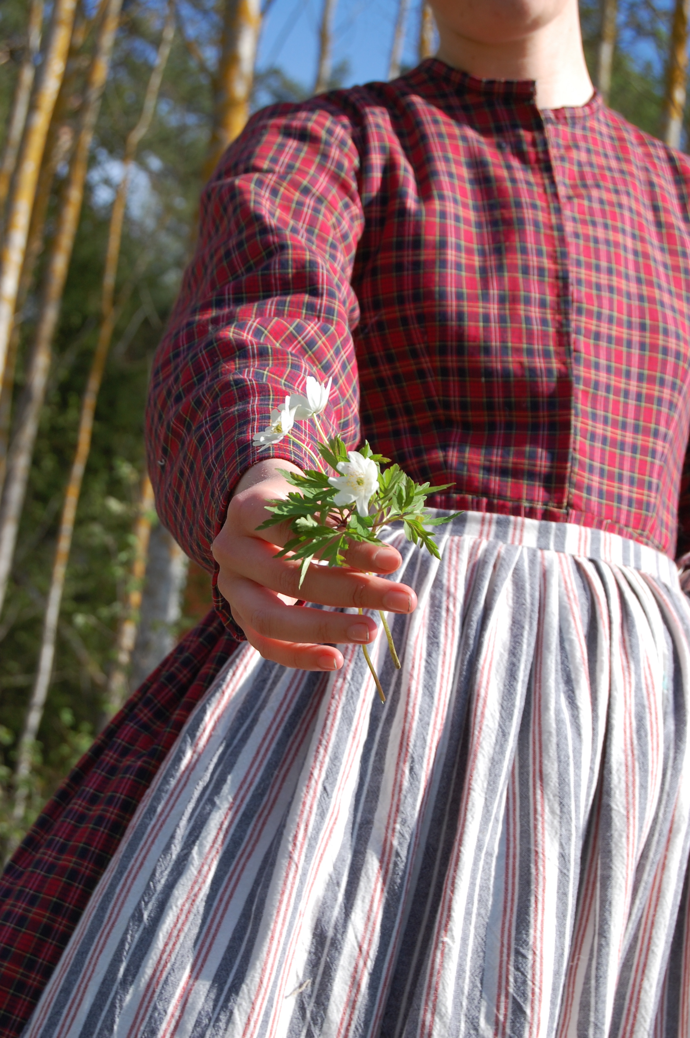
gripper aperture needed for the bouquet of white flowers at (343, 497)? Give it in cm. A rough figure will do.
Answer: Roughly 8 centimetres.
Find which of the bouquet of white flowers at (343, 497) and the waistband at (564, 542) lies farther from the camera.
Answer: The waistband.
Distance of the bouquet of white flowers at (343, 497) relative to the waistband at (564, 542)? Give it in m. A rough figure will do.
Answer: Roughly 0.30 metres.
